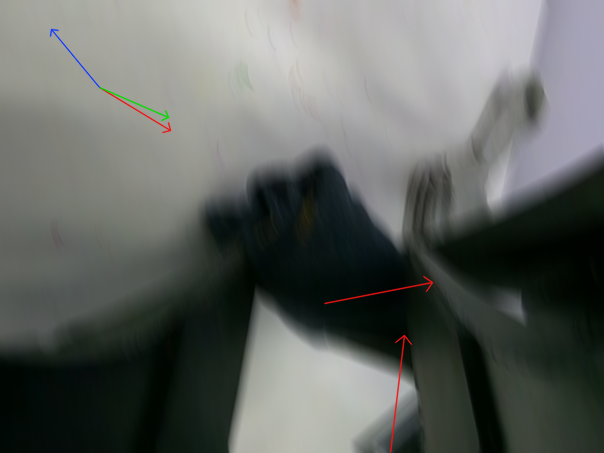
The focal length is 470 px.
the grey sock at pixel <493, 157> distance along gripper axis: 25.9 centimetres
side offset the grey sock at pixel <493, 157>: 15.3 centimetres to the right
